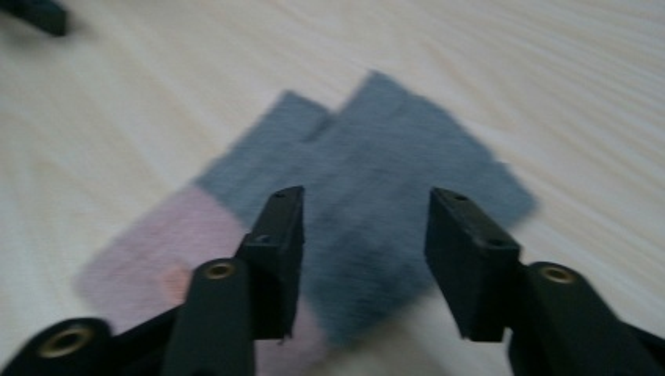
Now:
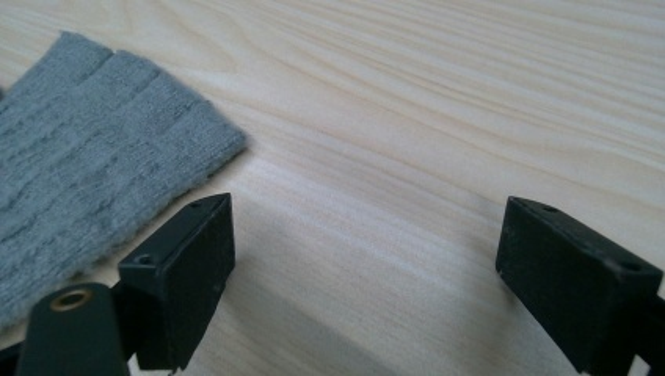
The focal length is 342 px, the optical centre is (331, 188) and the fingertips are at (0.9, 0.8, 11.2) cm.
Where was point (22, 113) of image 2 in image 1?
[354, 141]
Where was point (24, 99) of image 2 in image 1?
[350, 128]
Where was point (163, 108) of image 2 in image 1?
[466, 161]
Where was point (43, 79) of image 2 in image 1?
[361, 111]
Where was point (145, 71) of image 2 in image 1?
[443, 120]
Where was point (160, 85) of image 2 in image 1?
[458, 137]
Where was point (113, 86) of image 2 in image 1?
[420, 130]
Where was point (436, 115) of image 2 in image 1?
out of view
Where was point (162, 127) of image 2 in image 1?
[468, 178]
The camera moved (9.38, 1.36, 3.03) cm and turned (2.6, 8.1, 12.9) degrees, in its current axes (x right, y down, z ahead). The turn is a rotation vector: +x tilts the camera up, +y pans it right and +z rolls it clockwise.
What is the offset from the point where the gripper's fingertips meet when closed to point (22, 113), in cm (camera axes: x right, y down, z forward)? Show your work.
In image 1: (354, 141)
Lens distortion: small
Without the rotation = (354, 141) rotated by (-2.6, -8.1, -12.9) degrees = (297, 158)
Parallax in x = 297 - 22 = 275 px
Pixels from centre = 297 - 331 = -34 px
Depth = (focal length * move right - pixels from centre * move ahead) / parallax = (342 * 9.38 - (-34) * 3.03) / 275 = (3207.96 - (-103.02)) / 275 = 3310.98 / 275 = 12.0 cm
Right of the camera = (x - centre x) * depth / focal length = (22 - 331) * 12.0 / 342 = -10.8 cm
Down from the camera = (y - centre y) * depth / focal length = (113 - 188) * 12.0 / 342 = -2.6 cm
From the fingertips = (right, down, depth) - fingertips = (-10.8, -2.6, 12.0) - (0.9, 0.8, 11.2) = (-11.7, -3.4, 0.8) cm
If I closed now, would that point be between the fingertips? no
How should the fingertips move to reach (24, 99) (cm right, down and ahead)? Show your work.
In image 1: (350, 128)
Lens distortion: small
Without the rotation = (350, 128) rotated by (-2.6, -8.1, -12.9) degrees = (290, 146)
Parallax in x = 290 - 24 = 266 px
Pixels from centre = 290 - 331 = -41 px
Depth = (focal length * move right - pixels from centre * move ahead) / parallax = (342 * 9.38 - (-41) * 3.03) / 266 = (3207.96 - (-124.23)) / 266 = 3332.19 / 266 = 12.5 cm
Right of the camera = (x - centre x) * depth / focal length = (24 - 331) * 12.5 / 342 = -11.2 cm
Down from the camera = (y - centre y) * depth / focal length = (99 - 188) * 12.5 / 342 = -3.3 cm
From the fingertips = (right, down, depth) - fingertips = (-11.2, -3.3, 12.5) - (0.9, 0.8, 11.2) = (-12.1, -4.1, 1.3) cm
If I closed now, would that point be between the fingertips? no
